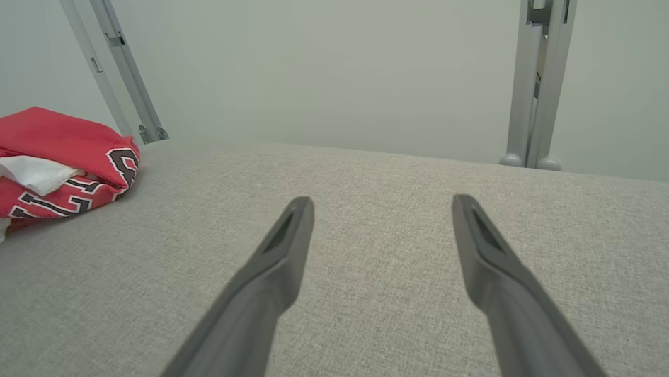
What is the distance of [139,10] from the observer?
0.882m

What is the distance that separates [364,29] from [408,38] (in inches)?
3.41

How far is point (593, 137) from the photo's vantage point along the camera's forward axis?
53.5 centimetres

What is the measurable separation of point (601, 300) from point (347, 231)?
17.9 centimetres

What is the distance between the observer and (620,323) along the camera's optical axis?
181 millimetres

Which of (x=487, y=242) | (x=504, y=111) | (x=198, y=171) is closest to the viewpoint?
(x=487, y=242)

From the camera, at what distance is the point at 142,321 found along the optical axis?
0.821 feet

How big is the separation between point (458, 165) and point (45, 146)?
1.469 feet

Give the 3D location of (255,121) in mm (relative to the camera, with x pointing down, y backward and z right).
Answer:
(-167, -895, -195)

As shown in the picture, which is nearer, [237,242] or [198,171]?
[237,242]

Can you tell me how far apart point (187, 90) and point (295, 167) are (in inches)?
26.58

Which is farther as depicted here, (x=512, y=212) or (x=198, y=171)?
(x=198, y=171)

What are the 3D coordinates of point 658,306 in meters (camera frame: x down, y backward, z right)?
(0.070, -0.185, 0.190)

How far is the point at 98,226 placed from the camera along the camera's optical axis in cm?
36.9

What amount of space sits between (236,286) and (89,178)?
1.337 feet

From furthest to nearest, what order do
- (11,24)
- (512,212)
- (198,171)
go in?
(11,24) → (198,171) → (512,212)

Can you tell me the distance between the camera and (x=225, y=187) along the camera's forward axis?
1.302 ft

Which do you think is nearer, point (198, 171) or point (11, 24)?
point (198, 171)

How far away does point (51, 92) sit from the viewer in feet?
2.616

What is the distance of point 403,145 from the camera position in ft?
2.377

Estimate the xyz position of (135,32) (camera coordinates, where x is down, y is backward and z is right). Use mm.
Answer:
(-400, -930, -509)

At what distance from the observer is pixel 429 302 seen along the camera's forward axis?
21.8 cm

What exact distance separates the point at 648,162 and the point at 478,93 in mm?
296
